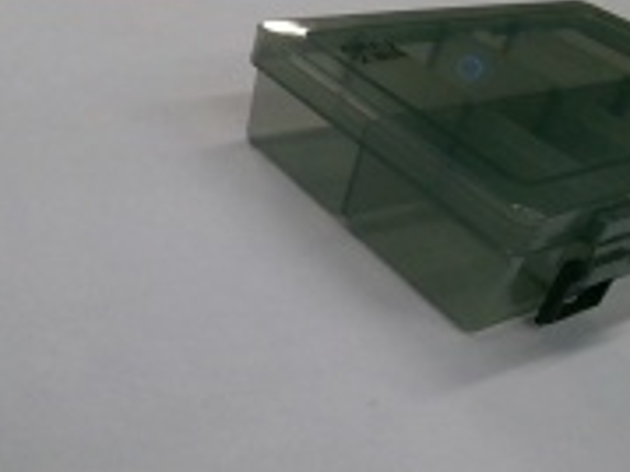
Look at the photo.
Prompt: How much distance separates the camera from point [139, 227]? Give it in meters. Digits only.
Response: 0.245

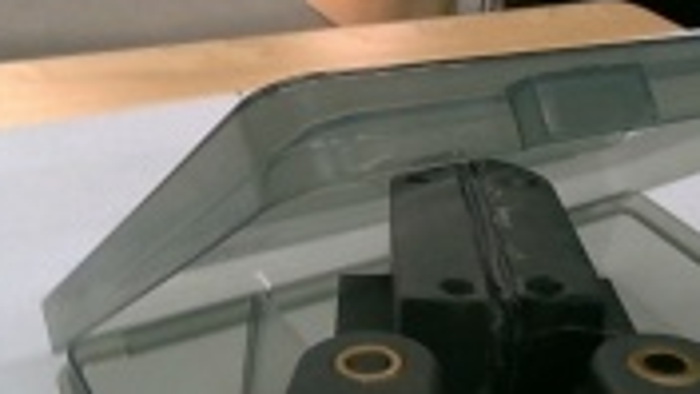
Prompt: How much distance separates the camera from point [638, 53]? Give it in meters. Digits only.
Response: 0.114

